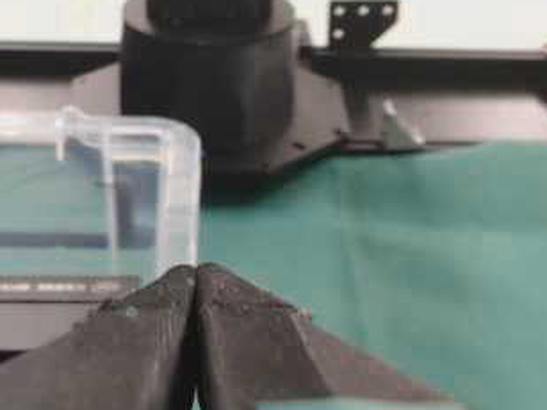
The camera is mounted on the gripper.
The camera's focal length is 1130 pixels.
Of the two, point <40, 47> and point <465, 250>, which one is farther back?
point <40, 47>

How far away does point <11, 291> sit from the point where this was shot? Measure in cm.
around 47.6 cm

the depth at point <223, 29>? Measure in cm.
around 73.8 cm

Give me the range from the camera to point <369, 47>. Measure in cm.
around 90.6 cm

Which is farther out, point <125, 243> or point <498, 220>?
point <498, 220>

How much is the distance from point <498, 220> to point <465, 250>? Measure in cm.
around 3.9 cm

